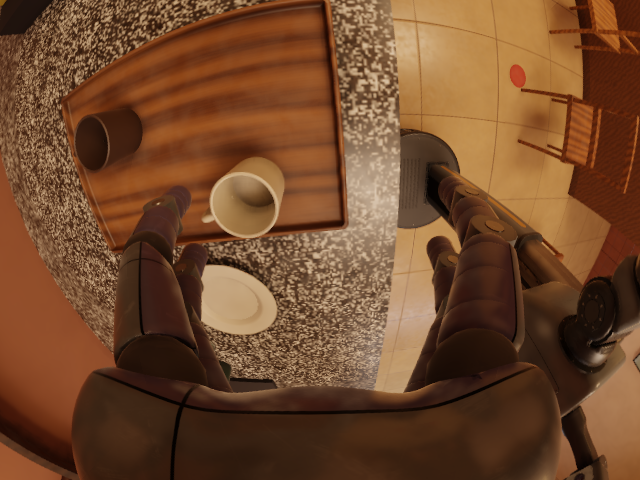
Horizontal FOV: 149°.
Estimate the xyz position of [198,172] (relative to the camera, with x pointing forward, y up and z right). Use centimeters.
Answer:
(35.5, 10.9, -19.6)

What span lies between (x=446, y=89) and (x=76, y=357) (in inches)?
92.29

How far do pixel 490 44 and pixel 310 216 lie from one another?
1801 millimetres

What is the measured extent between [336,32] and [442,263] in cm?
33.0

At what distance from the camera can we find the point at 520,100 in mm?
1170

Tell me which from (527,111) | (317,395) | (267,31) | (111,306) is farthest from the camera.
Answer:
(527,111)

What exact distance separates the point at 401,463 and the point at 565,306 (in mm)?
580

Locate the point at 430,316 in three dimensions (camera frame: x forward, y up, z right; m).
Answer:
(2.300, -0.793, 1.146)

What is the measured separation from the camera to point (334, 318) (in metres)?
0.553

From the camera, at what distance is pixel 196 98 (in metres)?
0.292

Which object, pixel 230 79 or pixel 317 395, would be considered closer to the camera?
pixel 317 395

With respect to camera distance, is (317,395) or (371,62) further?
(371,62)

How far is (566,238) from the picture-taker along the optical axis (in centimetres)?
183.4

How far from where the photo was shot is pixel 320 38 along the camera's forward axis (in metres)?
0.256

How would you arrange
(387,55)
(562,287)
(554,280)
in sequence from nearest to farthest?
(387,55), (562,287), (554,280)

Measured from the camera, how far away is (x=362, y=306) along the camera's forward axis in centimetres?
53.4

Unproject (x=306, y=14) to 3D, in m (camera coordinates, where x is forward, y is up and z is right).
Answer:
(0.235, 0.306, -0.018)

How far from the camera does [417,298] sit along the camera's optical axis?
2.139m

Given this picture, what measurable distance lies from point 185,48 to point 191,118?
11.5cm

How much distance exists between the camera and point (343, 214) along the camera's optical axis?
386mm

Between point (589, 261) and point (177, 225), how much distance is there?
14.952 feet

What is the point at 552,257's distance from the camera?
1.608 ft

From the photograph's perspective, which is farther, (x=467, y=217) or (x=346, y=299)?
(x=346, y=299)
